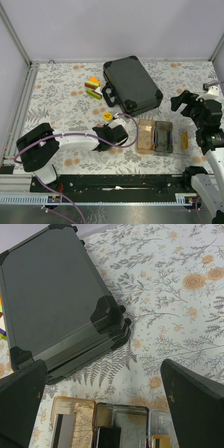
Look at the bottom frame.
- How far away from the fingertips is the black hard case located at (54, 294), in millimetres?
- 265 millimetres
